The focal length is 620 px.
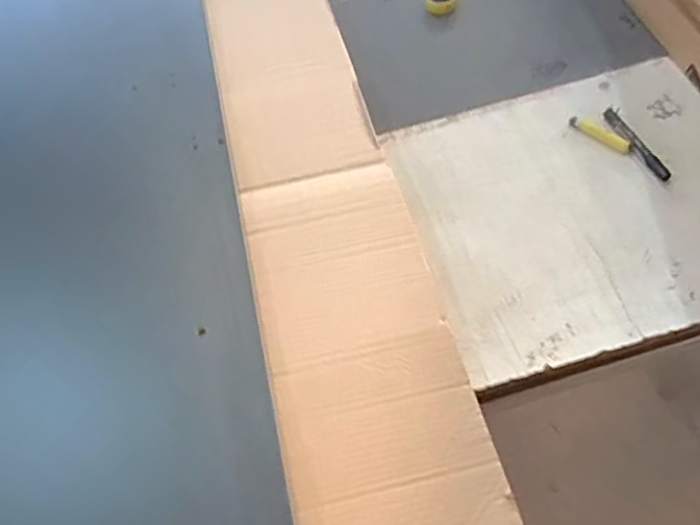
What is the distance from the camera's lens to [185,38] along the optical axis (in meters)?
0.88

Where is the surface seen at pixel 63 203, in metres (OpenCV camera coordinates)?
(-0.383, -0.079, 0.824)

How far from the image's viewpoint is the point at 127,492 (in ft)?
2.58

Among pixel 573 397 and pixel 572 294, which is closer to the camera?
pixel 572 294

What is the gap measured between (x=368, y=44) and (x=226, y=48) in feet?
0.82

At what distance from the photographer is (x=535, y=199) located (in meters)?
0.77

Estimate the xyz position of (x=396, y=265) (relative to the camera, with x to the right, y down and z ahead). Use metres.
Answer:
(0.051, 0.003, 0.684)

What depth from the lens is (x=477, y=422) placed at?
592 mm

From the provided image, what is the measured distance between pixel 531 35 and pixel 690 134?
269mm

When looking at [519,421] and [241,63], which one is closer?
[241,63]

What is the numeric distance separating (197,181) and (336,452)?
1.402ft

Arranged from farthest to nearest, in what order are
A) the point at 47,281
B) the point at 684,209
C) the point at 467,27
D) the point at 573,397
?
the point at 573,397, the point at 467,27, the point at 47,281, the point at 684,209

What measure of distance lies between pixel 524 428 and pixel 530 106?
706 mm

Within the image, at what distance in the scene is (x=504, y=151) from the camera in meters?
0.81

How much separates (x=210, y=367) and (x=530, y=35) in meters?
0.67

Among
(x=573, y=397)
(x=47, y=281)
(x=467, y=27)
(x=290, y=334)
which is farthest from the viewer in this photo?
(x=573, y=397)

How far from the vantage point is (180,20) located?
89.5cm

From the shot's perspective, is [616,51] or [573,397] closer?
[616,51]

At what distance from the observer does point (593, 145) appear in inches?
31.75

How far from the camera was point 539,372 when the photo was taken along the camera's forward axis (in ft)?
2.13

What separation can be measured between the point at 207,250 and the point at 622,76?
629 mm

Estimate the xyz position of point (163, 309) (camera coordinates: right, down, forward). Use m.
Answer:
(-0.260, 0.066, 0.859)

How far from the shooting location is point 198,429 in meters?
0.84
